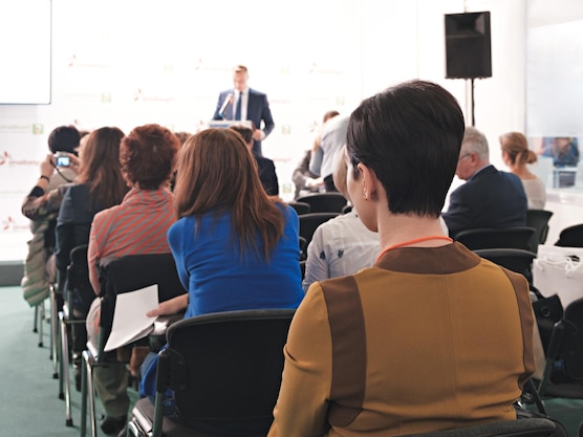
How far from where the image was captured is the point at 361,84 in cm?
1197

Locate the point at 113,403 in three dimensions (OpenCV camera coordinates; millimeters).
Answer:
(-880, 919, 4206)

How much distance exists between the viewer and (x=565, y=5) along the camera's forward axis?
8092 millimetres

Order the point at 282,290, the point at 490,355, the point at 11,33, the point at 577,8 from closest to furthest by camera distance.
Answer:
the point at 490,355 < the point at 282,290 < the point at 577,8 < the point at 11,33

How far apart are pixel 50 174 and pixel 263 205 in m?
3.29

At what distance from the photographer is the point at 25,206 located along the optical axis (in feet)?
17.7

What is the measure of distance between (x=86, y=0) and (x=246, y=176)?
8.19 metres

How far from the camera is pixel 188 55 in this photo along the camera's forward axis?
11005 mm

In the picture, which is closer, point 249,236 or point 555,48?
point 249,236

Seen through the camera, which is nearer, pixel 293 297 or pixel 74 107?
pixel 293 297

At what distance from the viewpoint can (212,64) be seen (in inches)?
438

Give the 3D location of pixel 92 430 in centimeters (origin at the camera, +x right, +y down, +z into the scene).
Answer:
(-86, 91, 366)

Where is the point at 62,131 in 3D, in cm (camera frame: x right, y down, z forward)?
(-164, -62, 607)

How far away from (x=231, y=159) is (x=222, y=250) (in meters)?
0.35

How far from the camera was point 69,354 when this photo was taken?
5.27 m

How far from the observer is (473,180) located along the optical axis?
4.93 m

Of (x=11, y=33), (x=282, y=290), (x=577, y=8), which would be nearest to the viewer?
(x=282, y=290)

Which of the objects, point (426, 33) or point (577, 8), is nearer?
point (577, 8)

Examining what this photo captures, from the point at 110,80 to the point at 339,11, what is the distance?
333 centimetres

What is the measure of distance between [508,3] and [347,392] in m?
8.47

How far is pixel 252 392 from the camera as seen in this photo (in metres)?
2.53

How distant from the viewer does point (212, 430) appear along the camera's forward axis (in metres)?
2.61

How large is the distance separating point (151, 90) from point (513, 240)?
724 cm
